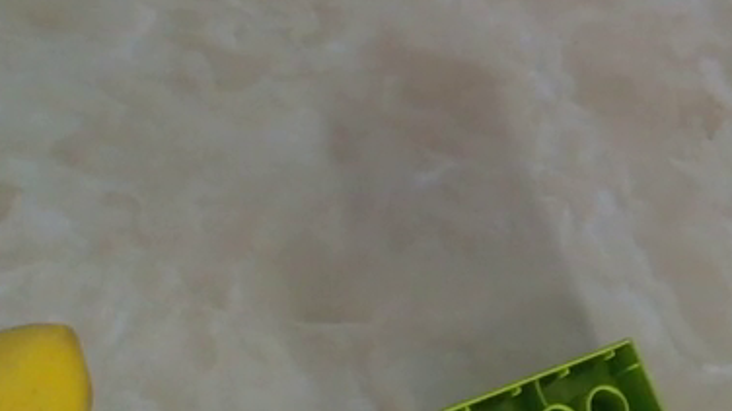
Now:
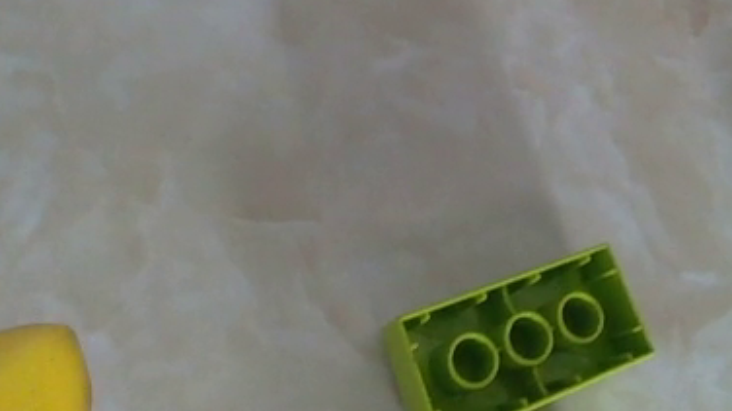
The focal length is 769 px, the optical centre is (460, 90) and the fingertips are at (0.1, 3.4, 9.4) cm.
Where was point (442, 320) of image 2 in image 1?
out of view
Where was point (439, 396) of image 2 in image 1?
out of view
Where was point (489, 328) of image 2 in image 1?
out of view
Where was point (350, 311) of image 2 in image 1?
[397, 405]
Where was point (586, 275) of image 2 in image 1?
[613, 369]
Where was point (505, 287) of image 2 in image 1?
[537, 381]
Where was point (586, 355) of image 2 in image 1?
out of view
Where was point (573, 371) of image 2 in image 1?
out of view
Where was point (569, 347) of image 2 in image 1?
out of view
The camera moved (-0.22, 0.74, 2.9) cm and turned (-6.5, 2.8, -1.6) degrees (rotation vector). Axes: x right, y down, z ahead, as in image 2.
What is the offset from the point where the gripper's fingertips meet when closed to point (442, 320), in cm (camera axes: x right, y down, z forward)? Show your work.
Match in image 1: out of view, so can't triangulate
Estimated depth: about 20.1 cm
Right of the camera = (x - centre x) * depth / focal length = (442 - 460) * 20.1 / 769 = -0.5 cm
Down from the camera = (y - centre y) * depth / focal length = (320 - 90) * 20.1 / 769 = 6.0 cm
Offset = (right, down, depth) - fingertips = (-0.5, 6.0, 20.1) - (0.1, 3.4, 9.4) = (-0.6, 2.6, 10.7) cm
Between the fingers? no
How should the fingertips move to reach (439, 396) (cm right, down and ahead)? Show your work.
Match in image 1: out of view, so can't triangulate
Estimated depth: about 19.2 cm
Right of the camera = (x - centre x) * depth / focal length = (439 - 460) * 19.2 / 769 = -0.5 cm
Down from the camera = (y - centre y) * depth / focal length = (396 - 90) * 19.2 / 769 = 7.6 cm
Offset = (right, down, depth) - fingertips = (-0.5, 7.6, 19.2) - (0.1, 3.4, 9.4) = (-0.6, 4.2, 9.8) cm
Between the fingers? no
